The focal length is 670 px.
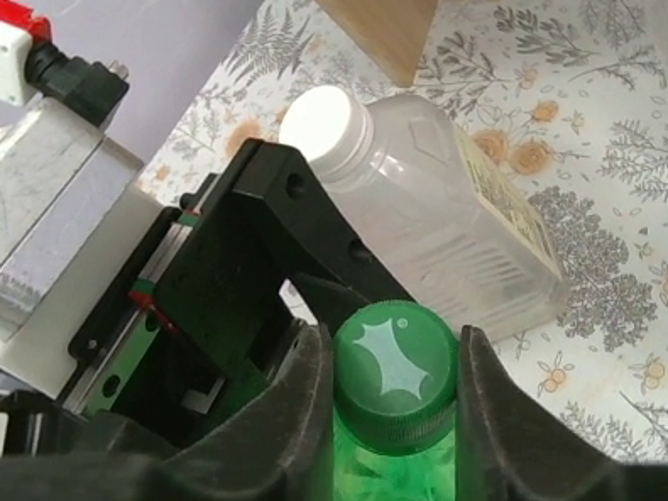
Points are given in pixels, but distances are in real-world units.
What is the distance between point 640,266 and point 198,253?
1.045ft

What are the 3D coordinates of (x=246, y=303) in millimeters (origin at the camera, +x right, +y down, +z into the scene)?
(-27, 17, 215)

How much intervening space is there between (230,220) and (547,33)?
0.41 metres

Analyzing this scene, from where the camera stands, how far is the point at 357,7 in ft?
1.70

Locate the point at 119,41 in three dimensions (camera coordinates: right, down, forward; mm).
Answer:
(-226, -222, 736)

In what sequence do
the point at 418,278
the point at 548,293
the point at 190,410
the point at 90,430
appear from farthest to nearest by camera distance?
1. the point at 548,293
2. the point at 418,278
3. the point at 190,410
4. the point at 90,430

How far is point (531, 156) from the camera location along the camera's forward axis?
485 millimetres

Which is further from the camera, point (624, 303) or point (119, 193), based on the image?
point (624, 303)

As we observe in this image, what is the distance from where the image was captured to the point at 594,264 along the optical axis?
427 mm

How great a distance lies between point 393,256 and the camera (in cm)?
32.5

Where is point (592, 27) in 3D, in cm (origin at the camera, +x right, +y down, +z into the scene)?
(19.9, -17.2, 49.3)

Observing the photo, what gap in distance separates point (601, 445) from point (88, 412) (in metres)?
0.32

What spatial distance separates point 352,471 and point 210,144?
1.965 feet

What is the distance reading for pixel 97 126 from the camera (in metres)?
0.15

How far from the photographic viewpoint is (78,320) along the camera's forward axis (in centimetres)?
18.1

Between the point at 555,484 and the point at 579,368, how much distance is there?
0.37 metres

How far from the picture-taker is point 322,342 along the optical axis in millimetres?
132

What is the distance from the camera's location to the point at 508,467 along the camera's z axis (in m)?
0.07

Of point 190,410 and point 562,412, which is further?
point 562,412

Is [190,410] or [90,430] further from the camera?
[190,410]

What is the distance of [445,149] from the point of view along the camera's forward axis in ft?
1.03

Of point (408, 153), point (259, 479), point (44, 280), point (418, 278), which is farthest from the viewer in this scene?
point (418, 278)

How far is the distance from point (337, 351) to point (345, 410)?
0.041 feet
